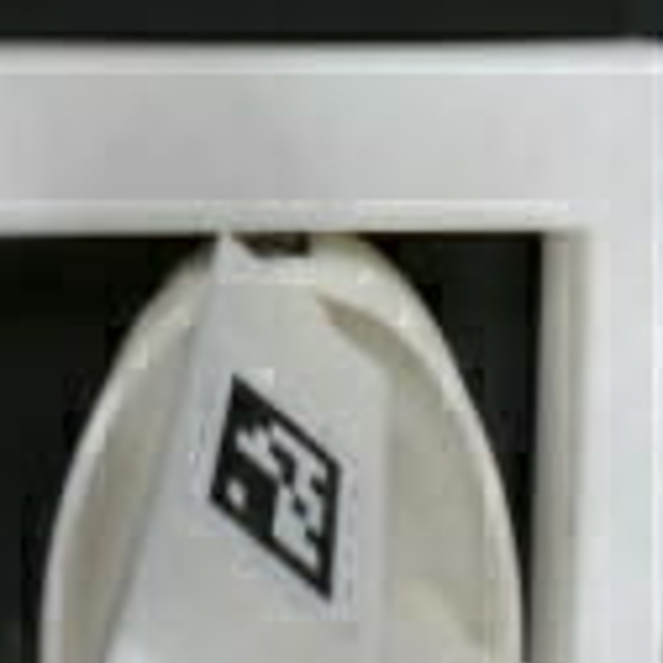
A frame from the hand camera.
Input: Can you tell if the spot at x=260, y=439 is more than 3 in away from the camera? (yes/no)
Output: yes
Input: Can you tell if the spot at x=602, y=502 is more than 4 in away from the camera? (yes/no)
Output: yes
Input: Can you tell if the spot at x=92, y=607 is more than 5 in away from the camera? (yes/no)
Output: yes
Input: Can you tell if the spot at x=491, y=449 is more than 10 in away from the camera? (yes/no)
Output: no
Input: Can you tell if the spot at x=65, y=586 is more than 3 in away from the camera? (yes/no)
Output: yes
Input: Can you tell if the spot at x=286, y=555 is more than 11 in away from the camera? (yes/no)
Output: no
